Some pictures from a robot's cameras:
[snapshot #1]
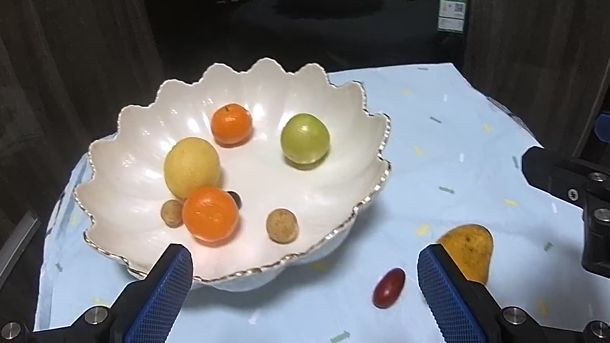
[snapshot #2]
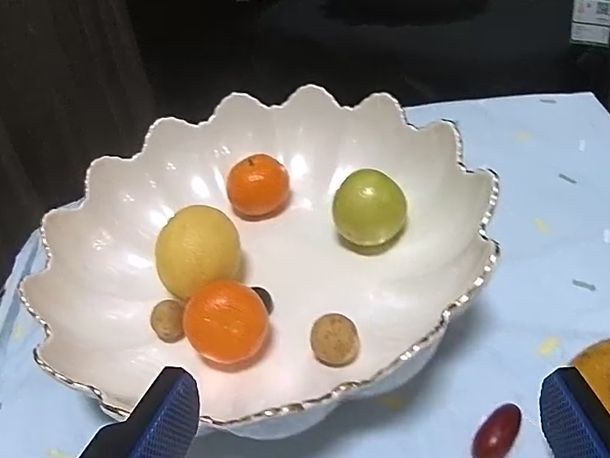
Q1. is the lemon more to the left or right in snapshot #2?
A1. Left

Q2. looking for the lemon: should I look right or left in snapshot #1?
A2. Left

